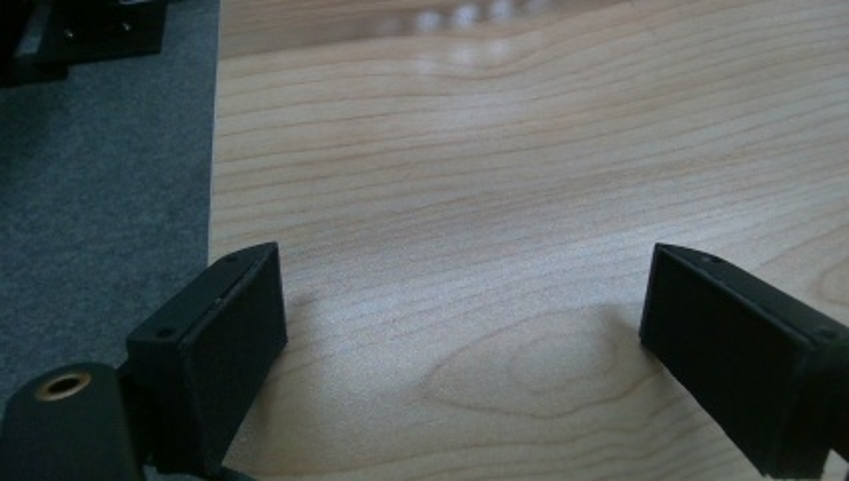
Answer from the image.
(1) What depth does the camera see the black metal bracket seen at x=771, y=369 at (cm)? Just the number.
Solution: 6.9
